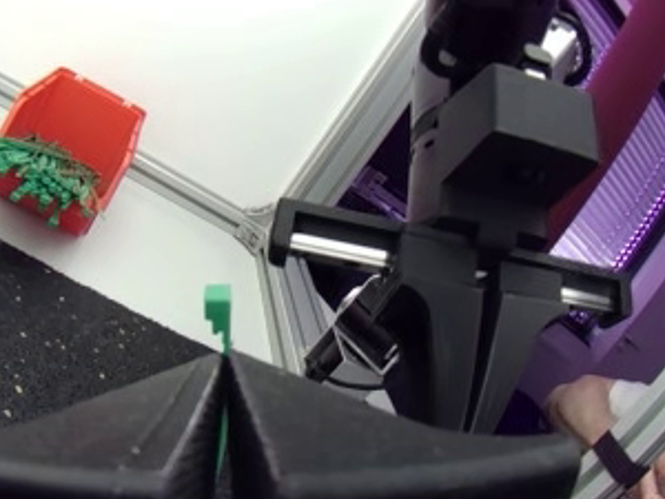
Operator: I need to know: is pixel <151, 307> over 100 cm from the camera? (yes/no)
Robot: no
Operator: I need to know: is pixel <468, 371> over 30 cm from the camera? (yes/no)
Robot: no
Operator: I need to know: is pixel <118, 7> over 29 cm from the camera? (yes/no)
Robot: yes
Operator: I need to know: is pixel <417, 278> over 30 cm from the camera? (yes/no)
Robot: no
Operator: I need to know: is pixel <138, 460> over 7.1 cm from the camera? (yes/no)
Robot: no
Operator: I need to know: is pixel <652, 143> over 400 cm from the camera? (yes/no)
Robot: no
